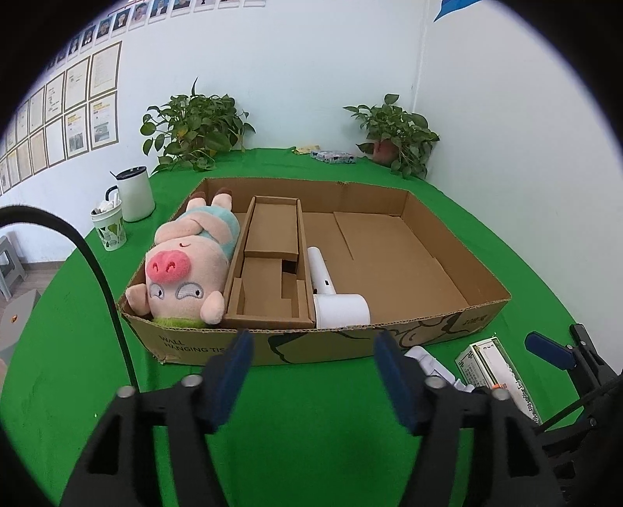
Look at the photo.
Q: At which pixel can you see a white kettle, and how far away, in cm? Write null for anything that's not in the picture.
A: 135,194, 37.2cm
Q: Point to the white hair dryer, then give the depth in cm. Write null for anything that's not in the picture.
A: 335,300, 22.4cm
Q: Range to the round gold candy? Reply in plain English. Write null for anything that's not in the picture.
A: null
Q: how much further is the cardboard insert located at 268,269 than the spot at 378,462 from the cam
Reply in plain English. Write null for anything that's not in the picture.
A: The cardboard insert located at 268,269 is 12.7cm farther back.
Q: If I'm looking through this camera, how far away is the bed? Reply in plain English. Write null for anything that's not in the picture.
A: null
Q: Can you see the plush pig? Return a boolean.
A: True
